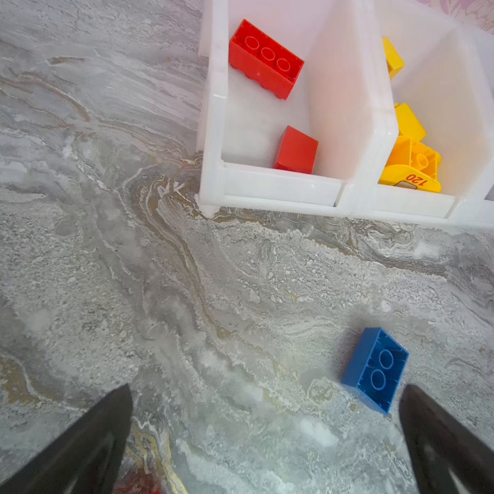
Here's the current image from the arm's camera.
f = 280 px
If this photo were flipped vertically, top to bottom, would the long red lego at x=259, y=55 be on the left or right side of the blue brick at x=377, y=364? Left
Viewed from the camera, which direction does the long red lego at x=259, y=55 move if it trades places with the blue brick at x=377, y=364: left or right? Right
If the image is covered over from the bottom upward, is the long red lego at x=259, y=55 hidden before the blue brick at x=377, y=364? No
